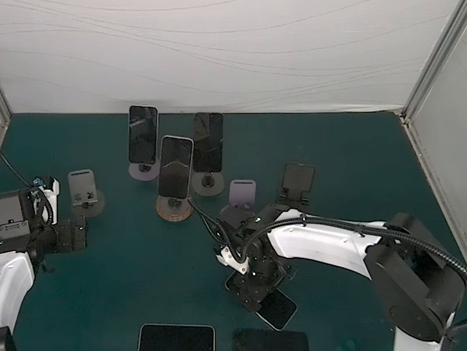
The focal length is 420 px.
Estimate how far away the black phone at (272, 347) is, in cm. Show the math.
Edges: (234, 347), (310, 347)
Physical size ~ 14.9 cm
Size in the image = 310 - 234 = 76 px
Depth = focal length * physical size / size in the image = 420 * 14.9 / 76 = 82.3 cm
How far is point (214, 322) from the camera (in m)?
0.860
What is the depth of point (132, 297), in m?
0.899
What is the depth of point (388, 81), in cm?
119.9
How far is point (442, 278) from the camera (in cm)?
51.3
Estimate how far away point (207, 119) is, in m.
1.009
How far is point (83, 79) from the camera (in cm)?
119.2
